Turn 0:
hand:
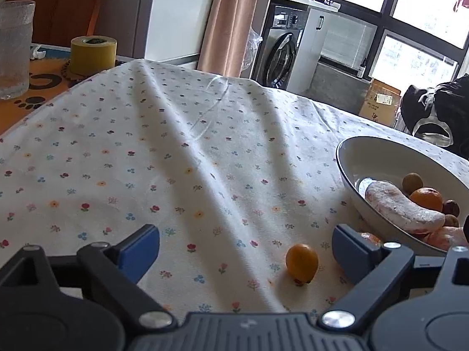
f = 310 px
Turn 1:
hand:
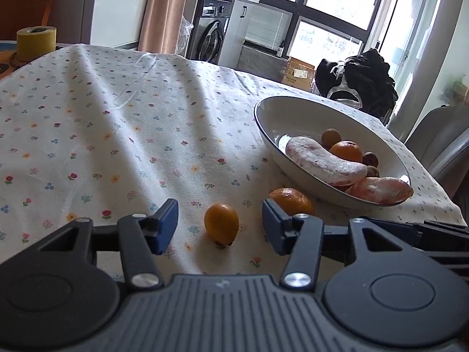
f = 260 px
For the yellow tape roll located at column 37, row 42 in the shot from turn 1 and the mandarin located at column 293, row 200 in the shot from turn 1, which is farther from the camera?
the yellow tape roll
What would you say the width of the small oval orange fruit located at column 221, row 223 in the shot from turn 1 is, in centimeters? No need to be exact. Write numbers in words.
two centimetres
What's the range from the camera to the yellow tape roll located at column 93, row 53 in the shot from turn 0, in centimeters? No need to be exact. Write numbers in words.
forty-three centimetres
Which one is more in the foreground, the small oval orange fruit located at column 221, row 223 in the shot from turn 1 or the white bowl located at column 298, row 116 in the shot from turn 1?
the small oval orange fruit
